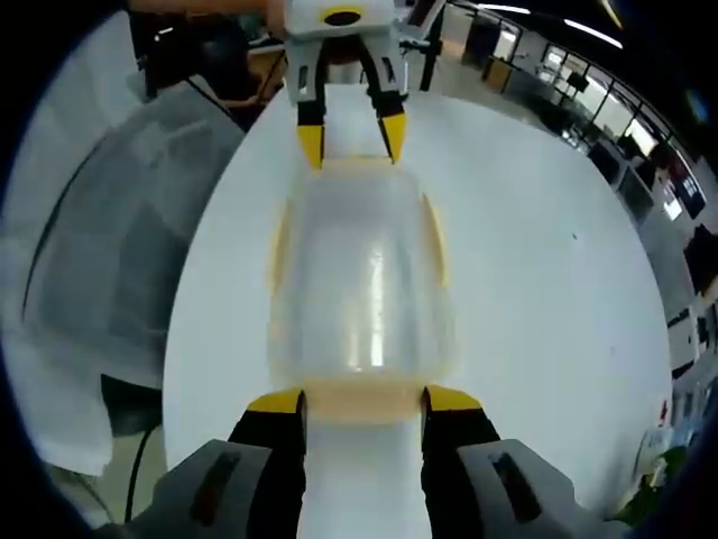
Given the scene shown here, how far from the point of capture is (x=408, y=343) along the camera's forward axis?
0.173 meters

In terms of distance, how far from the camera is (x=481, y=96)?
2513mm

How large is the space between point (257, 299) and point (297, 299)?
5.3cm

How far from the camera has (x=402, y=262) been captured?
0.681 feet

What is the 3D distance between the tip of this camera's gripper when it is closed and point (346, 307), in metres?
0.071

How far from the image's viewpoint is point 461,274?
242 millimetres

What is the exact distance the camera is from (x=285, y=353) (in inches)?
6.95

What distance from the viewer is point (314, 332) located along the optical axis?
17.8 centimetres

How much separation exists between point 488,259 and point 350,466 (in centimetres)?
26.2

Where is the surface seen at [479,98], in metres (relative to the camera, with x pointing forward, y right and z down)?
(2.436, 1.721, -2.614)

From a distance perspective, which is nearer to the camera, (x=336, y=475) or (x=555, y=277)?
(x=336, y=475)

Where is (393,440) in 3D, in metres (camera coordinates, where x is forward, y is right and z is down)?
(0.167, 0.026, 0.141)

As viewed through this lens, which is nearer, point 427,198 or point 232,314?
point 232,314

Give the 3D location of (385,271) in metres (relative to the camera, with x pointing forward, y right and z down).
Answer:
(0.202, 0.020, -0.004)

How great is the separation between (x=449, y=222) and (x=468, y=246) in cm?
3.8

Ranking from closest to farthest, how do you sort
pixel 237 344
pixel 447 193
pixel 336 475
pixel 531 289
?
pixel 336 475 → pixel 237 344 → pixel 531 289 → pixel 447 193

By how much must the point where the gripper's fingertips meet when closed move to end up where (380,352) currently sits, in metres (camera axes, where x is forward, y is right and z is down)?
(0.039, 0.002, 0.000)

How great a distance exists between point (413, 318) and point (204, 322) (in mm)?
202

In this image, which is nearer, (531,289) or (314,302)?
(314,302)

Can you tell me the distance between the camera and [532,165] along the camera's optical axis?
0.384 metres

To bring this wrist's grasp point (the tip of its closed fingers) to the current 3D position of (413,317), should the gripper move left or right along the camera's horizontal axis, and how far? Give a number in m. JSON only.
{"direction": "right", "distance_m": 0.029}

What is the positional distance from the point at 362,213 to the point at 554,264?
28.6 centimetres

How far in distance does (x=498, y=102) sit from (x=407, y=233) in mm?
4131

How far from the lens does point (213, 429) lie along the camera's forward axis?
155mm

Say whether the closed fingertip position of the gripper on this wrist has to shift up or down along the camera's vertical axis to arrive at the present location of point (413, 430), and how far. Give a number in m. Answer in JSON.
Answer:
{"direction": "down", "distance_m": 0.079}

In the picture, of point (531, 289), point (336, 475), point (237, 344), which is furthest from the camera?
point (531, 289)

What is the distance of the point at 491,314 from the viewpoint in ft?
0.733
